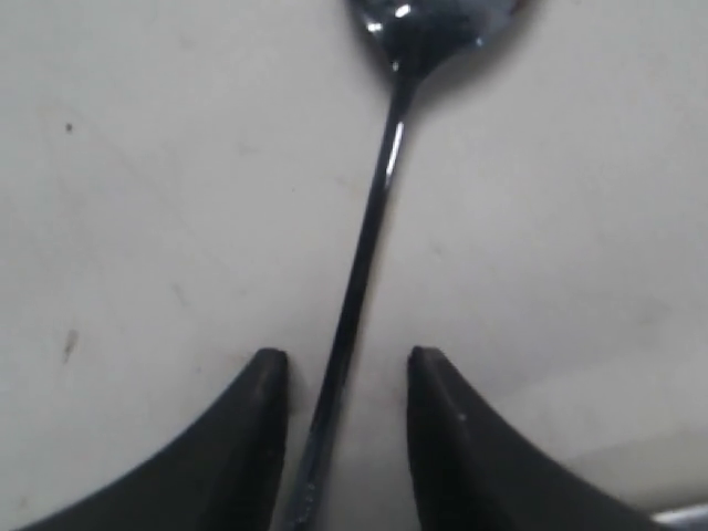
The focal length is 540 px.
How far off is the spot at pixel (581, 144) from whoever took this picture? Answer: roughly 105 mm
Say the depth of the spoon at (371, 232). Answer: roughly 110 mm
Looking at this photo, is the spot at pixel (445, 460) or the spot at pixel (199, 249) farther from where the picture was taken? Answer: the spot at pixel (199, 249)
